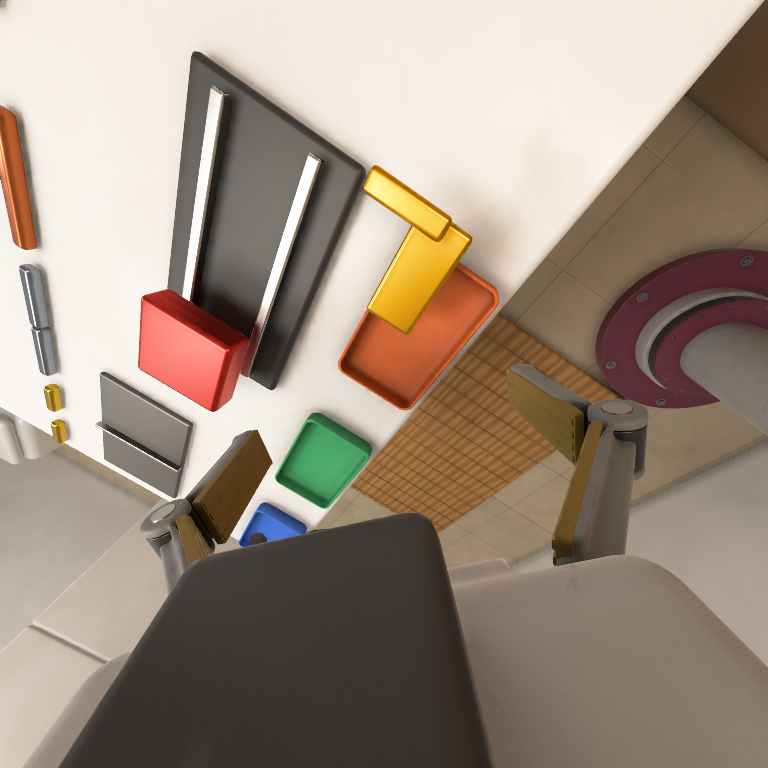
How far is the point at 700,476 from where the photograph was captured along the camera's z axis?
1.102 meters

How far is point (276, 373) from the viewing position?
29.7 cm

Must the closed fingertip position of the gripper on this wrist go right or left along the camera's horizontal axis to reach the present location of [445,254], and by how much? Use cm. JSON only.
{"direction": "right", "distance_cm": 3.5}

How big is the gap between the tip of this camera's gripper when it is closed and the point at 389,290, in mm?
79

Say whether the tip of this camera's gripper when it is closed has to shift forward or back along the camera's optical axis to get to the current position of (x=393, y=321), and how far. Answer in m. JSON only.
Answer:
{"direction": "forward", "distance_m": 0.023}

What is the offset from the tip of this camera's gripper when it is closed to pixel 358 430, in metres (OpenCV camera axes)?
(-0.028, 0.032, 0.153)

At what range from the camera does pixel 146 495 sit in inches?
88.80

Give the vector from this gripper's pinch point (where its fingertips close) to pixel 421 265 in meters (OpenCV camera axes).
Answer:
(0.022, -0.089, 0.002)

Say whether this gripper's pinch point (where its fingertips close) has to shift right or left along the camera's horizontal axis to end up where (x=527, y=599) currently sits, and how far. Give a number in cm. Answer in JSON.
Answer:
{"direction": "right", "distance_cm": 2.1}

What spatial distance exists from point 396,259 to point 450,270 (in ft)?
0.106

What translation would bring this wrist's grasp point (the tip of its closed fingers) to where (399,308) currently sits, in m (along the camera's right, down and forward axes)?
(0.010, -0.068, 0.018)

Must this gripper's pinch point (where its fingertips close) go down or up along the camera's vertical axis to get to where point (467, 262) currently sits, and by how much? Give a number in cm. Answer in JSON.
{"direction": "up", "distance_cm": 10.8}

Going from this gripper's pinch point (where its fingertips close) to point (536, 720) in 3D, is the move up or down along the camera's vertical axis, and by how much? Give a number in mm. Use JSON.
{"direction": "down", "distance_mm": 16}

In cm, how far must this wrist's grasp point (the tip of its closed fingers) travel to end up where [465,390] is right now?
101.3

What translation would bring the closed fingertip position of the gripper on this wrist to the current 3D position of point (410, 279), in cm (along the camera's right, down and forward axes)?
(1.6, -8.3, 0.7)

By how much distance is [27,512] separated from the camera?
1.950m

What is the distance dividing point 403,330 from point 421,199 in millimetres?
74

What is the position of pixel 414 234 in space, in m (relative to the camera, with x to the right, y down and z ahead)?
(0.017, -0.084, 0.166)

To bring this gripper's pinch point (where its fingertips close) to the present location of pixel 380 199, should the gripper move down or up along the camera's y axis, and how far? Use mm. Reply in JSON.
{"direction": "up", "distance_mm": 116}

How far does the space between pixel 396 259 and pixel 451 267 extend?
0.033 m
